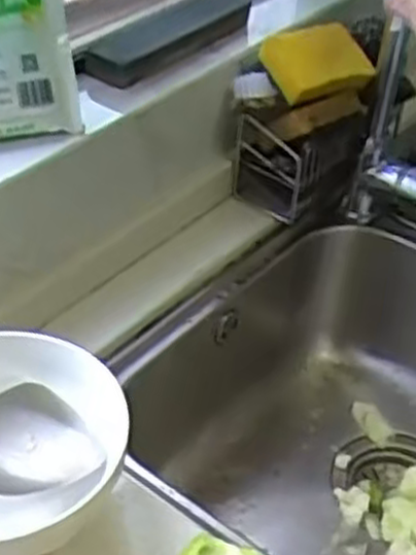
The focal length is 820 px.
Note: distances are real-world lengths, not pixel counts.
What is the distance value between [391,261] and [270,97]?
0.229m

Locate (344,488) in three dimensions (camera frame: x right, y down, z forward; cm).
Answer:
(14.3, 22.1, 85.2)

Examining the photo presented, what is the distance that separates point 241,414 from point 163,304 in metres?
0.194

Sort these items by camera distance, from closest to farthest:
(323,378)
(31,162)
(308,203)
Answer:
(31,162), (308,203), (323,378)

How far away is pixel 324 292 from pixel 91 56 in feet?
1.218

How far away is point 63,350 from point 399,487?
0.436 metres

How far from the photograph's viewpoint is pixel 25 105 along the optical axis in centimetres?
66.0

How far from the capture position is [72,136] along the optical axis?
684mm

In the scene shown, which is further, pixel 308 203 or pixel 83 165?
pixel 308 203

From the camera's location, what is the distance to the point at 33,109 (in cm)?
65.5

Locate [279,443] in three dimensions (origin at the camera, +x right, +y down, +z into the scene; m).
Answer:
(0.077, 0.179, 0.881)

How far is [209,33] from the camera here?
80.6cm

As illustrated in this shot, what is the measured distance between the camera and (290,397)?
0.931m

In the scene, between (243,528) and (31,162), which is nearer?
(31,162)

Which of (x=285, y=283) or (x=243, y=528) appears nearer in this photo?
(x=243, y=528)

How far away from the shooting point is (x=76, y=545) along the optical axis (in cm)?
53.4

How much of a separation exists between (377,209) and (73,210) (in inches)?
13.66

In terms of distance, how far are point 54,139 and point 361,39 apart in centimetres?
34.4

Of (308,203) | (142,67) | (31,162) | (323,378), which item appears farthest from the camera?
(323,378)

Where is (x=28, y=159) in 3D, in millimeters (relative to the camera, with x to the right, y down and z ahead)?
(-143, -94, 656)

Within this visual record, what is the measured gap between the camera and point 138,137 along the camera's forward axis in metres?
0.729

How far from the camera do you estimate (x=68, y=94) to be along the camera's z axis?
66.7cm

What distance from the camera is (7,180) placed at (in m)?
0.638
